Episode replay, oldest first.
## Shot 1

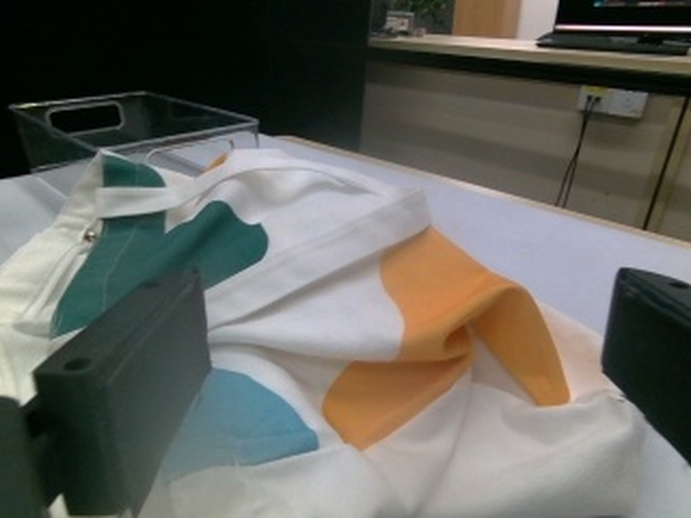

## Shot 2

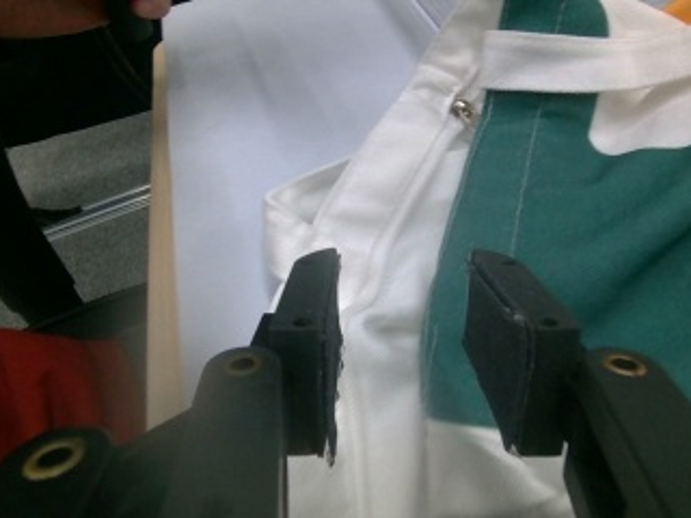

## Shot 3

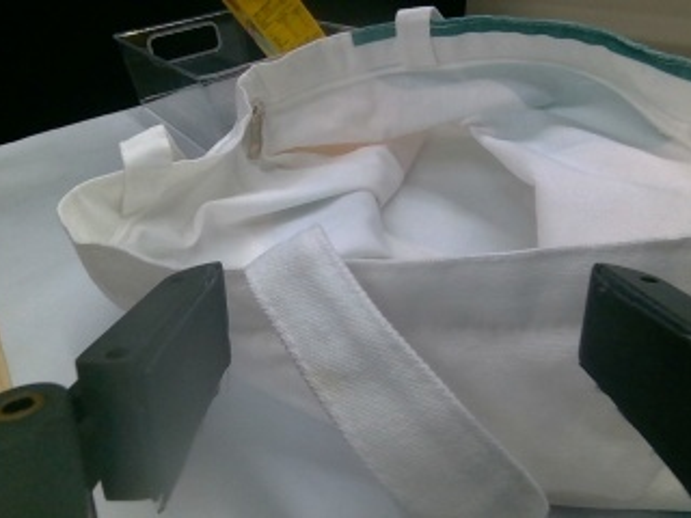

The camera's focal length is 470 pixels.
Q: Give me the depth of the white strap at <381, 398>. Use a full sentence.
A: Measured from the camera, the white strap at <381, 398> is 99 millimetres away.
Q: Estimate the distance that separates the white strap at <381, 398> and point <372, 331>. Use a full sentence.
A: Measured in 3D, the distance from the white strap at <381, 398> to point <372, 331> is 14 millimetres.
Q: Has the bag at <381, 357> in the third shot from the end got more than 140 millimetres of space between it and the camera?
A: Yes
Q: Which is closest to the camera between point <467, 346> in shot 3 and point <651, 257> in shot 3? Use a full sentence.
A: Of point <467, 346> in shot 3 and point <651, 257> in shot 3, the lower depth value goes to point <651, 257> in shot 3.
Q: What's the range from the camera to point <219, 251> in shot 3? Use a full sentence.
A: The distance from the camera to point <219, 251> in shot 3 is 266 millimetres.
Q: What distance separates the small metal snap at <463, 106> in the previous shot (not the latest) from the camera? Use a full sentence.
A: The small metal snap at <463, 106> in the previous shot (not the latest) appears at a camera distance of 213 millimetres.
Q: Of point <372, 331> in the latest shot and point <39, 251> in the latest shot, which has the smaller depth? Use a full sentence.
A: In the comparison between point <372, 331> in the latest shot and point <39, 251> in the latest shot, the closer to the camera is point <372, 331> in the latest shot.
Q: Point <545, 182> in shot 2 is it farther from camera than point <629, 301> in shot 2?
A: Yes
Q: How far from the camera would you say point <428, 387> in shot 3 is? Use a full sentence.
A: The camera depth at point <428, 387> in shot 3 is 95 millimetres.
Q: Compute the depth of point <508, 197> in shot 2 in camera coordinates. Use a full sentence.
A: The estimated depth of point <508, 197> in shot 2 from the camera is 171 millimetres.
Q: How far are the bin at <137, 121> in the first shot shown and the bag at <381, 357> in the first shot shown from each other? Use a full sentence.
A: The distance separating the bin at <137, 121> in the first shot shown and the bag at <381, 357> in the first shot shown is roughly 550 millimetres.
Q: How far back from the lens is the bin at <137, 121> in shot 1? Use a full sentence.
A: The camera sees the bin at <137, 121> in shot 1 at a depth of 622 millimetres.
